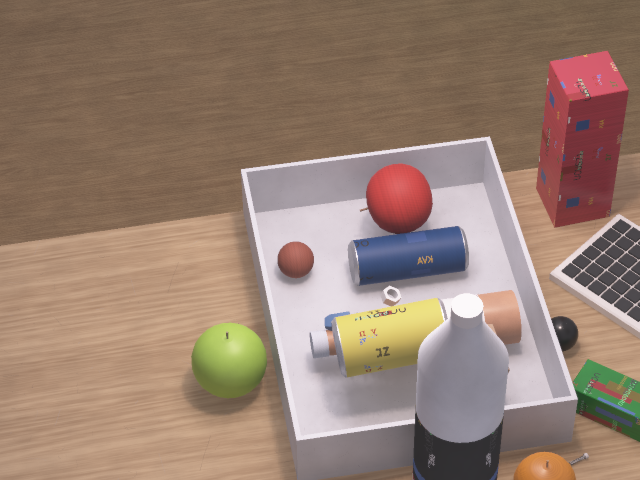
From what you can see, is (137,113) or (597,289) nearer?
(597,289)

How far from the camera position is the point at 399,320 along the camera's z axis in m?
2.022

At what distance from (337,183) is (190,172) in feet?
3.480

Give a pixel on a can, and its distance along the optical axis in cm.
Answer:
[408, 255], 216.8 cm

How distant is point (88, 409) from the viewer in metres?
2.086

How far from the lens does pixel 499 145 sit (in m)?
3.334

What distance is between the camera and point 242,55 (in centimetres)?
349.9

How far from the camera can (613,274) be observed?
2.193m

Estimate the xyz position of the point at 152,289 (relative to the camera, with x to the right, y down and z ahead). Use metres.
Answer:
(-0.195, 0.058, 2.203)

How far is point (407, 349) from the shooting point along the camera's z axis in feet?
6.626

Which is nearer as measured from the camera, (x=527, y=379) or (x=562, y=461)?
(x=562, y=461)

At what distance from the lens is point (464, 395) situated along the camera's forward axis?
1.804 metres

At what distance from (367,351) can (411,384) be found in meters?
0.108

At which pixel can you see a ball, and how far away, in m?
(565, 332), 2.107 m

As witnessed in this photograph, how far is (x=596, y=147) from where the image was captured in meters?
2.175

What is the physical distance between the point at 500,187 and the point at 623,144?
3.840 ft

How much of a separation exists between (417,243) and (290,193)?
0.602 ft

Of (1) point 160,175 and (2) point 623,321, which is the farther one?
(1) point 160,175

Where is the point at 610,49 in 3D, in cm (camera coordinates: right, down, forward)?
(53.6, -35.2, 350.0)
